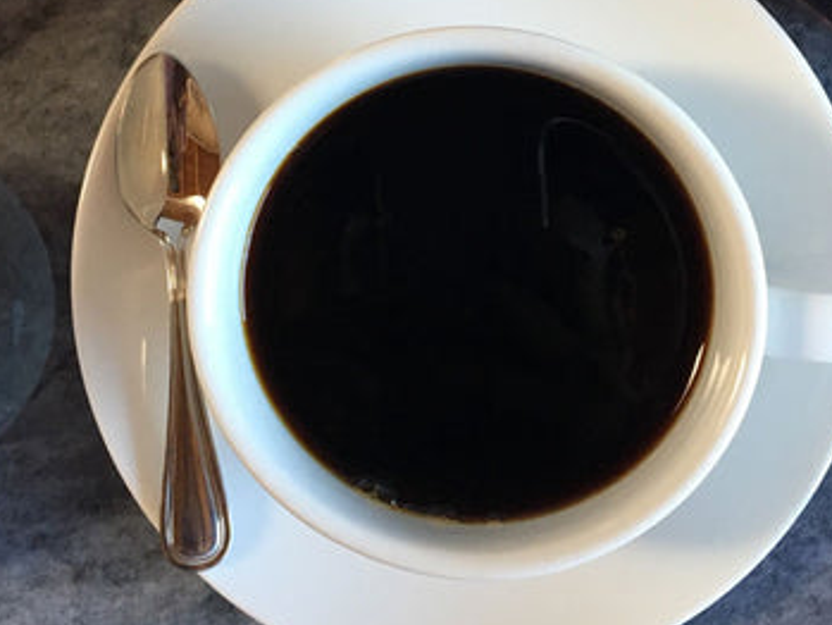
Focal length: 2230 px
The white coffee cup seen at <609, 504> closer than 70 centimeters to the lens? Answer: Yes
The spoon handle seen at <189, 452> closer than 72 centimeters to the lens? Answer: Yes
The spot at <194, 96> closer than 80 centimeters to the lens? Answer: Yes
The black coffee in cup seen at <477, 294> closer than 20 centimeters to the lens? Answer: No
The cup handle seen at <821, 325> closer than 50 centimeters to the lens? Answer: Yes
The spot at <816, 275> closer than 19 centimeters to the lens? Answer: No
